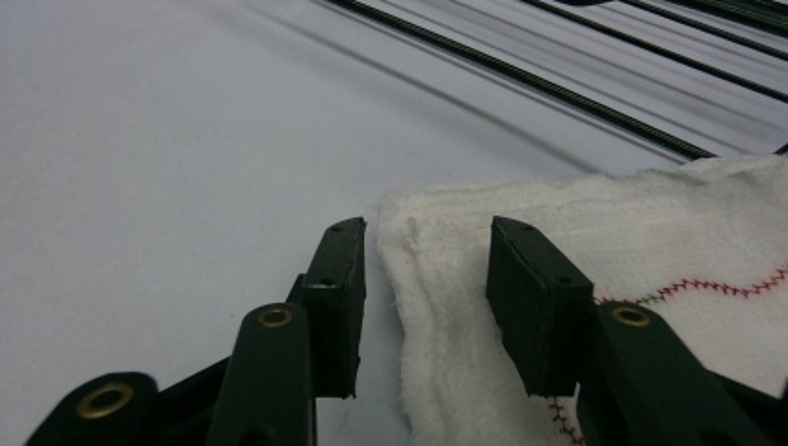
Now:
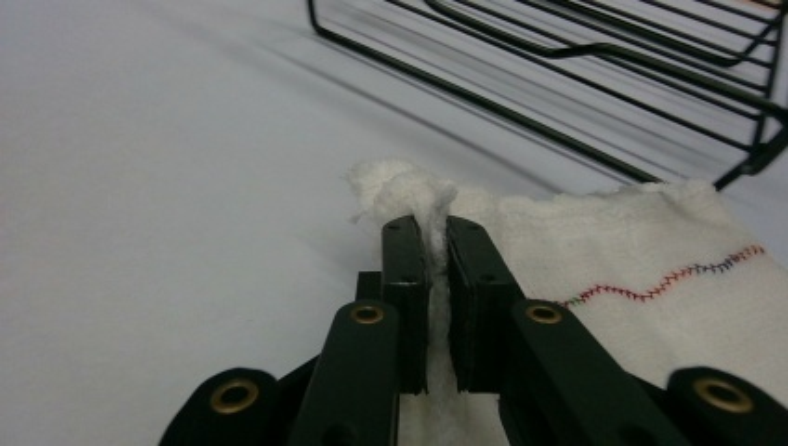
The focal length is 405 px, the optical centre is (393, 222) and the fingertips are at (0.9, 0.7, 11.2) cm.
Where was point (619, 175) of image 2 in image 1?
[663, 150]
